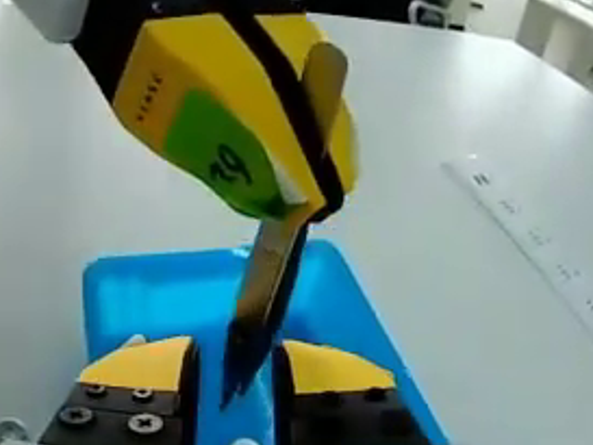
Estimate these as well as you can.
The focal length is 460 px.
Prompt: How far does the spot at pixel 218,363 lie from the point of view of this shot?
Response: 22.1 centimetres

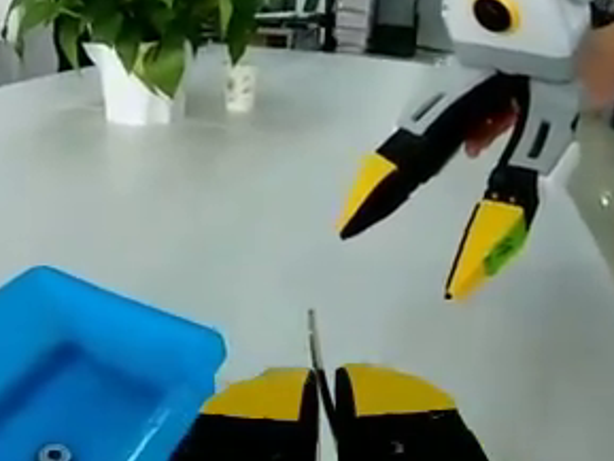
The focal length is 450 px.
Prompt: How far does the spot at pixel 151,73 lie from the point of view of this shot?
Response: 52.7 centimetres

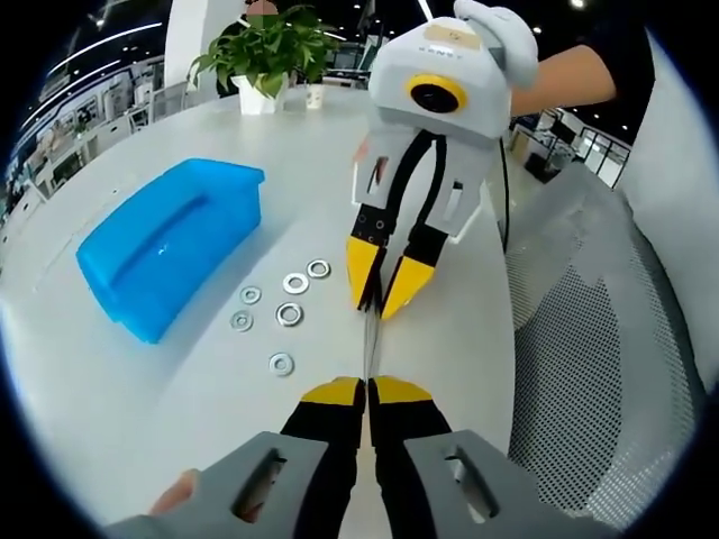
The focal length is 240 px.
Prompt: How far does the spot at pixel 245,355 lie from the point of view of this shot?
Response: 12.9 centimetres

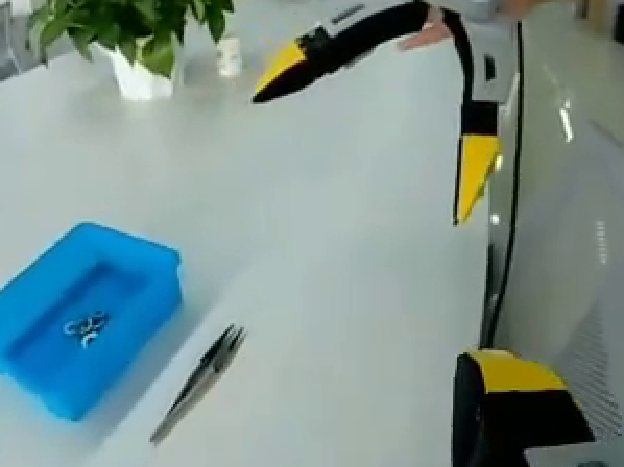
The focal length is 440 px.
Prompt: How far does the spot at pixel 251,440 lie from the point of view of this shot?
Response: 27.9 centimetres

